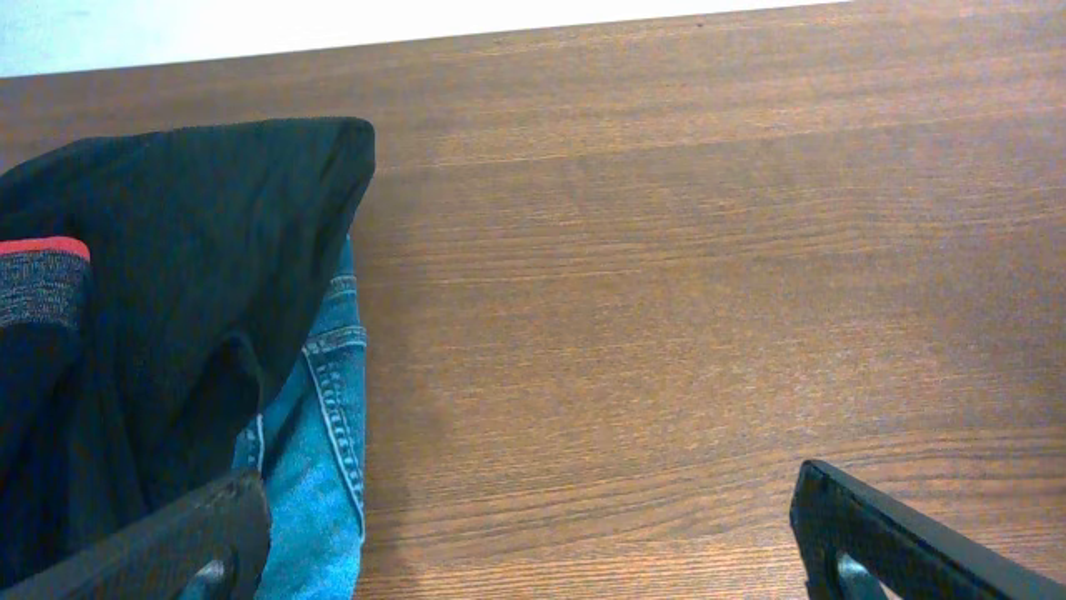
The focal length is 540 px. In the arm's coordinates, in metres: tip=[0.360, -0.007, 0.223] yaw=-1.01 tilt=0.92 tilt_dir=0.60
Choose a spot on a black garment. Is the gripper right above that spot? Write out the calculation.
Black garment: at (209, 209)
Where the gripper would land: (551, 544)
Error right in the image ≈ -0.188 m
Error up in the image ≈ 0.164 m
Image right, in the arm's axes = (cos(yaw), sin(yaw)) = (cos(-1.01), sin(-1.01)) = (0.532, -0.847)
Image up, in the arm's axes = (-sin(yaw), cos(yaw)) = (0.847, 0.532)
Move = error right × image right + error up × image up = -0.188 × (0.532, -0.847) + 0.164 × (0.847, 0.532) = (0.039, 0.246) m
Goal = tip + move = (0.360, -0.007) + (0.039, 0.246) = (0.399, 0.239) m
Length of the move = √(0.039² + 0.246²) = 0.249 m
Lined up (within 0.02 m)? 0.249 ≥ 0.02, so no
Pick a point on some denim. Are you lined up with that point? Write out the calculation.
Denim: at (302, 442)
Where the gripper would land: (551, 544)
Error right in the image ≈ -0.137 m
Error up in the image ≈ 0.048 m
Image right, in the arm's axes = (cos(yaw), sin(yaw)) = (cos(-1.01), sin(-1.01)) = (0.532, -0.847)
Image up, in the arm's axes = (-sin(yaw), cos(yaw)) = (0.847, 0.532)
Move = error right × image right + error up × image up = -0.137 × (0.532, -0.847) + 0.048 × (0.847, 0.532) = (-0.032, 0.142) m
Goal = tip + move = (0.360, -0.007) + (-0.032, 0.142) = (0.328, 0.135) m
Length of the move = √((-0.032)² + 0.142²) = 0.146 m
Lined up (within 0.02 m)? 0.146 ≥ 0.02, so no
